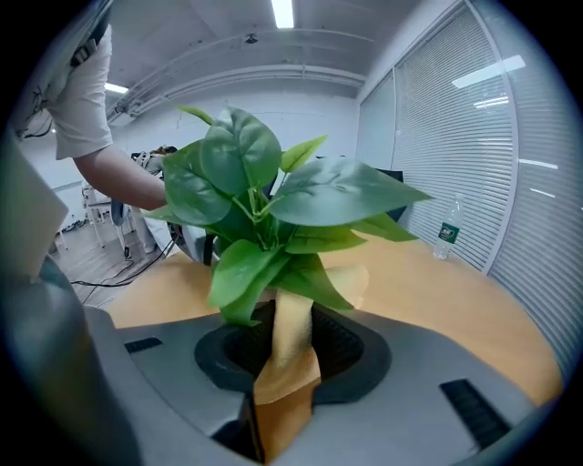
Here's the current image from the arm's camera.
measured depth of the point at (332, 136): 215.0 cm
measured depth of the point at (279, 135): 222.8 cm
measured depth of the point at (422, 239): 77.6 cm
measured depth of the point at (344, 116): 200.7 cm
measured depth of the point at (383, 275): 26.4 cm
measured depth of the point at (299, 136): 221.4 cm
